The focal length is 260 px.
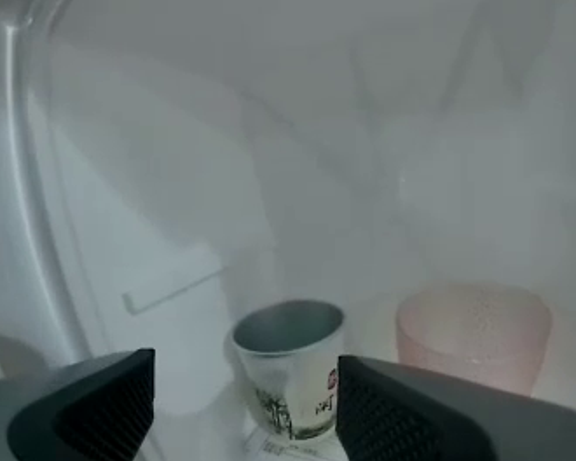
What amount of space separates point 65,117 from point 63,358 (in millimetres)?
133

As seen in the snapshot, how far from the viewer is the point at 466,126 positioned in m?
0.17

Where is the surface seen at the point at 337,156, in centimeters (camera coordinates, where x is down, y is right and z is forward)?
(-5.8, 4.0, 20.5)

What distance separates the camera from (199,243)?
170 mm

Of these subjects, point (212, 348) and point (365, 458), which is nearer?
point (365, 458)

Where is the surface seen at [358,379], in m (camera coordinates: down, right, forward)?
(0.044, 0.022, 0.072)

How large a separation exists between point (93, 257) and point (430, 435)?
0.488 ft

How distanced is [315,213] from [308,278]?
5.8cm

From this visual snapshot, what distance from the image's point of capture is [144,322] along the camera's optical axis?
0.13 metres

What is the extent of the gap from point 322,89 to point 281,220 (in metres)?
0.11

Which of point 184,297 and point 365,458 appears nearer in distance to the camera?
point 365,458

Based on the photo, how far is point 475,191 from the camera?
6.76 inches

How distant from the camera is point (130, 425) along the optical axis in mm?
60

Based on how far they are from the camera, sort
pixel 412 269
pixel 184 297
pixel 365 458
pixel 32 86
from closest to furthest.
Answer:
1. pixel 365 458
2. pixel 32 86
3. pixel 184 297
4. pixel 412 269

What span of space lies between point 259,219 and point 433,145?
0.15 m

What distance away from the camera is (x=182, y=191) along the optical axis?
16.2 cm

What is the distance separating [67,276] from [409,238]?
8.79 inches

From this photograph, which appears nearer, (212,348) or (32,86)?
(32,86)

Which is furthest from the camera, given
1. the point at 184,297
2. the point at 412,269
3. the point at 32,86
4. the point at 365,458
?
the point at 412,269

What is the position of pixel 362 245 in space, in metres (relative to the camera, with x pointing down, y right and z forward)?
(0.012, 0.060, 0.213)

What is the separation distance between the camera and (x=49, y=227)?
0.314ft

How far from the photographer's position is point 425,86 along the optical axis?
0.559 feet

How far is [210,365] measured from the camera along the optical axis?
167 millimetres
